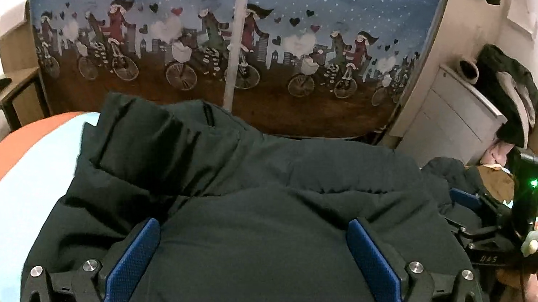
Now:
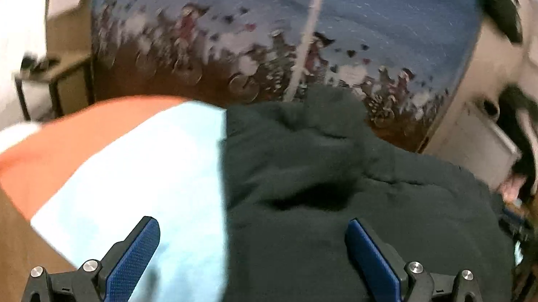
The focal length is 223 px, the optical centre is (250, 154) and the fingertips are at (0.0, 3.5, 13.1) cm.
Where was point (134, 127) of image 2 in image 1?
[21, 160]
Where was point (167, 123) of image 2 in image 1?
[51, 146]
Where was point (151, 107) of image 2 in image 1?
[43, 129]
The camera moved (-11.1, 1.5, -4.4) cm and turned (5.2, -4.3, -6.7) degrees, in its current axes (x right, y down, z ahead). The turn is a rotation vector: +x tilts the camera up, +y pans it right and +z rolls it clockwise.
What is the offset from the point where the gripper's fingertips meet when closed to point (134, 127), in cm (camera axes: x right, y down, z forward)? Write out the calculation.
In image 1: (21, 160)
Lens distortion: too large to triangulate
Estimated depth ≈ 19.9 cm
Right of the camera ≈ -11.5 cm
Down from the camera ≈ -2.6 cm
From the fingertips = (right, down, depth) − fingertips = (-11.5, -2.6, 19.9) − (0.0, 3.5, 13.1) = (-11.5, -6.1, 6.8) cm
Would closing now pinch that exact spot? no
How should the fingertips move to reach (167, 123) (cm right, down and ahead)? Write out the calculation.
In image 1: (51, 146)
Lens distortion: too large to triangulate
Estimated depth ≈ 22.0 cm
Right of the camera ≈ -8.7 cm
Down from the camera ≈ -3.2 cm
From the fingertips = (right, down, depth) − fingertips = (-8.7, -3.2, 22.0) − (0.0, 3.5, 13.1) = (-8.7, -6.7, 8.9) cm
Would closing now pinch that exact spot? no
